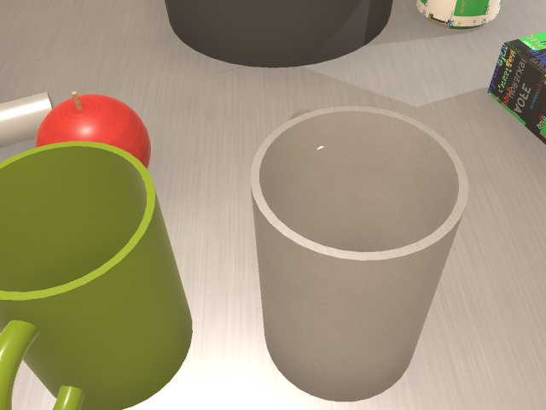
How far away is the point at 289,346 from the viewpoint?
0.712ft

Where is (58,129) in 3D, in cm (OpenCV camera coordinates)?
(-11.3, -4.0, 28.2)

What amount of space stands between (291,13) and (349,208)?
0.19 m

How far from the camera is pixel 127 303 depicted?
0.625ft

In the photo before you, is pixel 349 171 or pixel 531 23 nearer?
pixel 349 171

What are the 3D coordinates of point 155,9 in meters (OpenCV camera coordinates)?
(-0.103, -0.171, 0.472)

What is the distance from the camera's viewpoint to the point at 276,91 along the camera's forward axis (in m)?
0.39

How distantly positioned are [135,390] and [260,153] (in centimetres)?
11.9

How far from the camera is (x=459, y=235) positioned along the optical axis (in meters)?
0.29

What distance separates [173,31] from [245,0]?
102 millimetres

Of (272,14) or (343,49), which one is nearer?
(272,14)

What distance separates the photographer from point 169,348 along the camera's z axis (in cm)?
23.2

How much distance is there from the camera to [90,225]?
250 millimetres

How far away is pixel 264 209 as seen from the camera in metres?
0.17

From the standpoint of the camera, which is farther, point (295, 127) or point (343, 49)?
point (343, 49)

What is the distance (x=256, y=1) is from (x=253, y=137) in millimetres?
96

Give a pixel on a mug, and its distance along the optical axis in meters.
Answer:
[356, 205], 0.242 meters

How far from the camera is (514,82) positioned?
349mm
